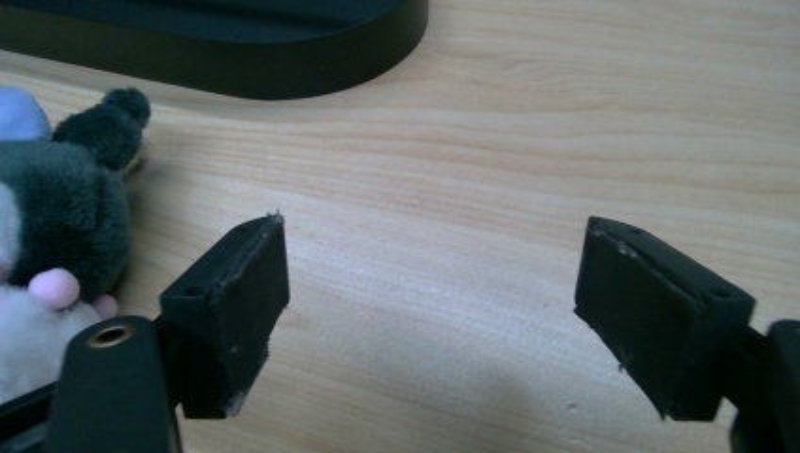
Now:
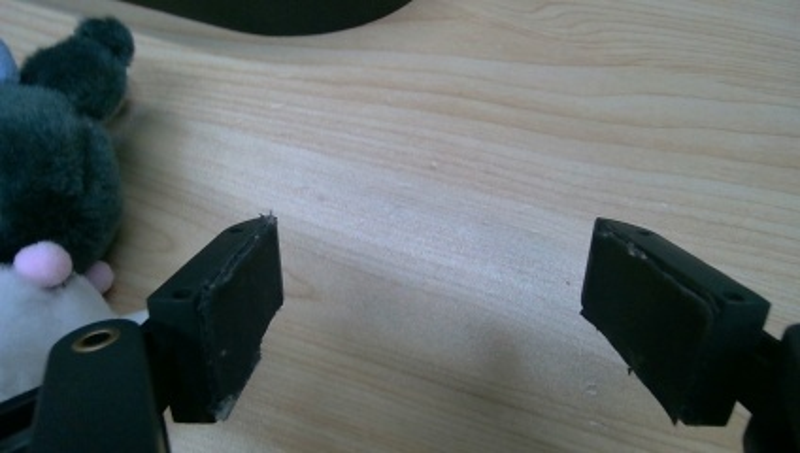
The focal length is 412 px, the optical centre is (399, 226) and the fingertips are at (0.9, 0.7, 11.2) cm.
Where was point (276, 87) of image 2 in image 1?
[273, 142]
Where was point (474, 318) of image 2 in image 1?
[454, 340]
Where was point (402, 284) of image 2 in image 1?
[386, 310]
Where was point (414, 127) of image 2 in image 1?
[397, 170]
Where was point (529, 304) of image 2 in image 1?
[507, 326]
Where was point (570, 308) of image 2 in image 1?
[548, 329]
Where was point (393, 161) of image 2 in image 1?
[377, 200]
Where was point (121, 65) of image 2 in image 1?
[138, 126]
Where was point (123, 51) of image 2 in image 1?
[141, 115]
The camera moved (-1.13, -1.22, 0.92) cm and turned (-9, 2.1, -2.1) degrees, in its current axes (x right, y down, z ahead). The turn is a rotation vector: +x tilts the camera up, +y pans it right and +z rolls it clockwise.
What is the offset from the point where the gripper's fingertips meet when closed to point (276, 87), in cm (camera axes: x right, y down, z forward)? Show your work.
In image 1: (273, 142)
Lens distortion: small
With the camera's turn undone = (273, 142) rotated by (9, -2.1, 2.1) degrees = (254, 65)
Shift in x = 254 - 276 = -22 px
Pixels from centre = 254 - 399 = -145 px
Depth = (focal length * move right - pixels from centre * move ahead) / shift = (412 * (-1.13) - (-145) * 0.92) / (-22) = (-465.56 - (-133.4)) / (-22) = -332.16 / (-22) = 15.1 cm
Right of the camera = (x - centre x) * depth / focal length = (276 - 399) * 15.1 / 412 = -4.5 cm
Down from the camera = (y - centre y) * depth / focal length = (87 - 226) * 15.1 / 412 = -5.1 cm
From the fingertips = (right, down, depth) - fingertips = (-4.5, -5.1, 15.1) - (0.9, 0.7, 11.2) = (-5.4, -5.8, 3.9) cm
Is that point where the fingertips would close? no
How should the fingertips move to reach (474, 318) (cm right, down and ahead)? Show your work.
In image 1: (454, 340)
Lens distortion: small
With the camera's turn undone = (454, 340) rotated by (9, -2.1, 2.1) degrees = (434, 274)
Shift in y = 274 - 318 = -44 px
Pixels from centre = 274 - 226 = 48 px
Depth = (focal length * move down - pixels from centre * move ahead) / shift = (412 * (-1.22) - 48 * 0.92) / (-44) = (-502.64 - 44.16) / (-44) = -546.8 / (-44) = 12.4 cm
Right of the camera = (x - centre x) * depth / focal length = (474 - 399) * 12.4 / 412 = 2.3 cm
Down from the camera = (y - centre y) * depth / focal length = (318 - 226) * 12.4 / 412 = 2.8 cm
From the fingertips = (right, down, depth) - fingertips = (2.3, 2.8, 12.4) - (0.9, 0.7, 11.2) = (1.4, 2.1, 1.2) cm
Is that point where the fingertips would close? no
